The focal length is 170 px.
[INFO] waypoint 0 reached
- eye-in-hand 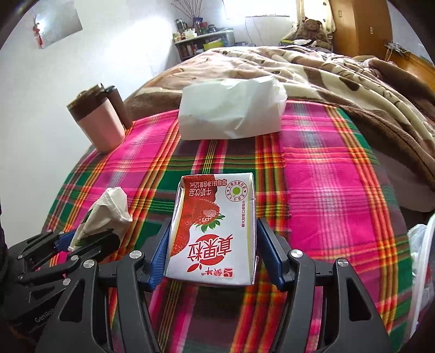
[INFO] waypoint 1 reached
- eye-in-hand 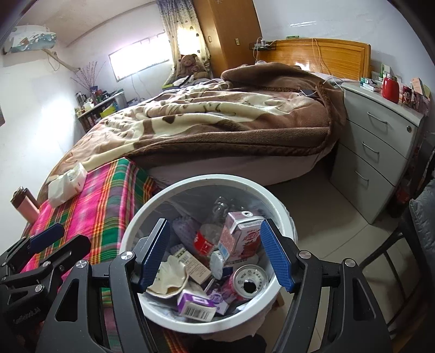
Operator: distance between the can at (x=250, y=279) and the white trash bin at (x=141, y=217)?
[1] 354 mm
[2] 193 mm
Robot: [2] 193 mm
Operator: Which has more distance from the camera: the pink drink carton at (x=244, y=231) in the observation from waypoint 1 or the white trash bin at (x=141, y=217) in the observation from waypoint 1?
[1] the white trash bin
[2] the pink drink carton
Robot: [1] the white trash bin
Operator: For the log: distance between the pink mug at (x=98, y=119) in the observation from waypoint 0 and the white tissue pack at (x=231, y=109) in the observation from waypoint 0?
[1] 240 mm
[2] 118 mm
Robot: [1] 240 mm
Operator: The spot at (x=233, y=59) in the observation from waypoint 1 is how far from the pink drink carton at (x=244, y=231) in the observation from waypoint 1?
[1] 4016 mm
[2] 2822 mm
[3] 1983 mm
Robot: [3] 1983 mm
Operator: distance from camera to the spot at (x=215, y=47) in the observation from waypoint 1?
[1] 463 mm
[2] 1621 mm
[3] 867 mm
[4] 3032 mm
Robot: [2] 1621 mm
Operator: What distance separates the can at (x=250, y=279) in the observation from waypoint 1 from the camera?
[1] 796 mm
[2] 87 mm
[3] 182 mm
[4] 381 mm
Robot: [3] 182 mm
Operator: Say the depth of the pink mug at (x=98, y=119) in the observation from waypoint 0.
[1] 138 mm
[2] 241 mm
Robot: [2] 241 mm
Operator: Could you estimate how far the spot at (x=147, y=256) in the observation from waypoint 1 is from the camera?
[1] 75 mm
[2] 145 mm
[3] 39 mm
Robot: [1] 75 mm
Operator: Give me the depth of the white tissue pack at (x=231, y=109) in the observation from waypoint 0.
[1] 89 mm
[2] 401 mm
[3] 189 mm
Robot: [3] 189 mm
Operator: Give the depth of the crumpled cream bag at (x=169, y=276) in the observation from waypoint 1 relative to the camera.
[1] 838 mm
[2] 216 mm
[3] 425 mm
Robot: [2] 216 mm
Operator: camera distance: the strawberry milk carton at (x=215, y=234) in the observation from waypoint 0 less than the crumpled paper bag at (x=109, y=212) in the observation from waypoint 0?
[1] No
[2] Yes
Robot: [2] Yes
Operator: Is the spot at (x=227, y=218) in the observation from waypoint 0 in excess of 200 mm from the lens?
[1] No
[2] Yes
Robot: [1] No
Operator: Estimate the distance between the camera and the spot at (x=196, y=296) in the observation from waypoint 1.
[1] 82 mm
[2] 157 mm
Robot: [2] 157 mm
